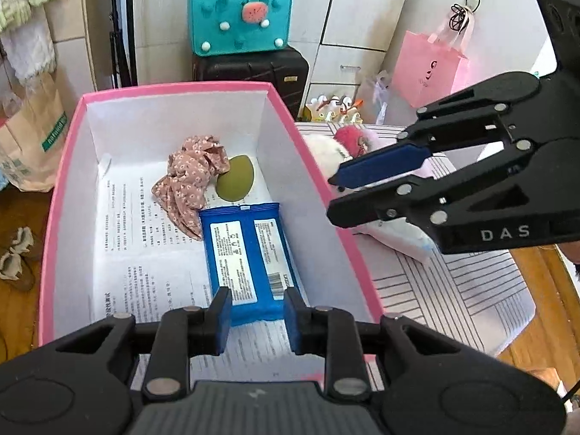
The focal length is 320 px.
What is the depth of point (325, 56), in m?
1.089
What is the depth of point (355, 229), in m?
0.337
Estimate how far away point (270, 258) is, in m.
0.286
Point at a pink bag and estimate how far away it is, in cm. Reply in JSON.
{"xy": [431, 70], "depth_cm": 84.7}
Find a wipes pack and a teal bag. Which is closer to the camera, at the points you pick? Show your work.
Wipes pack: pixel (247, 250), depth ≈ 28.8 cm
Teal bag: pixel (239, 18), depth ≈ 73.2 cm
Comparison: 28.8 < 73.2
Closer to the camera: wipes pack
